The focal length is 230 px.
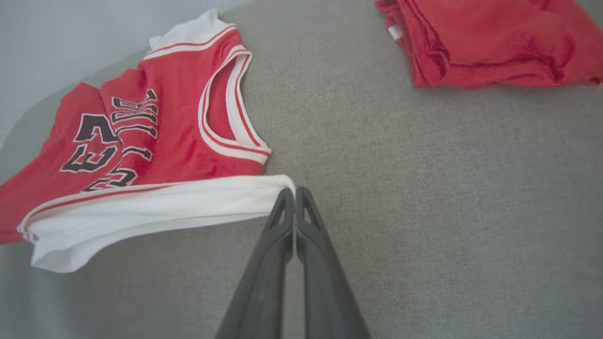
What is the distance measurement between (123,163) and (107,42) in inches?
19.78

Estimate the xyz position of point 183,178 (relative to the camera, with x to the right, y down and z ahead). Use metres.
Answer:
(-0.125, -0.009, 0.240)

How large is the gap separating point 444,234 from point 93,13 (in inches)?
29.57

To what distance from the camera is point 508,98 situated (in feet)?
0.610

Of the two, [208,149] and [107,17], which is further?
[107,17]

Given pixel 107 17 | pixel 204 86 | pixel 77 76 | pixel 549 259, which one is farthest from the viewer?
pixel 77 76

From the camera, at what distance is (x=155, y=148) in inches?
10.40

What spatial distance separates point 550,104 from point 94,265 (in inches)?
18.67

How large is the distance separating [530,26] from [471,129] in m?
0.083

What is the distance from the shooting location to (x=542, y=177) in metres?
0.165

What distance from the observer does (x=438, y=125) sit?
0.194m

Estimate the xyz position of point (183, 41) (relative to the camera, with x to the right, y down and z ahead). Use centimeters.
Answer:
(-17.0, -20.7, 32.1)

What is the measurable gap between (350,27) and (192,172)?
23.7 centimetres

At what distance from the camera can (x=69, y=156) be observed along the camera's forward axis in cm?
28.9

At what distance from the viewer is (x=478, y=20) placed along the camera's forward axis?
6.88 inches

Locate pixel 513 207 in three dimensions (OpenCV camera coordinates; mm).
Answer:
(157, 16, 165)

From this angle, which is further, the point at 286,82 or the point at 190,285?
the point at 286,82

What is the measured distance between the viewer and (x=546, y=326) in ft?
0.484

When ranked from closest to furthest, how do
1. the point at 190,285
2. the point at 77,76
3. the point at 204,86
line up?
the point at 190,285
the point at 204,86
the point at 77,76

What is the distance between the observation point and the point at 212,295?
207mm

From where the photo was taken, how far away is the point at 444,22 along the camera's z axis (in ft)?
0.557

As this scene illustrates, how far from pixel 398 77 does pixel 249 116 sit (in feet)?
0.508
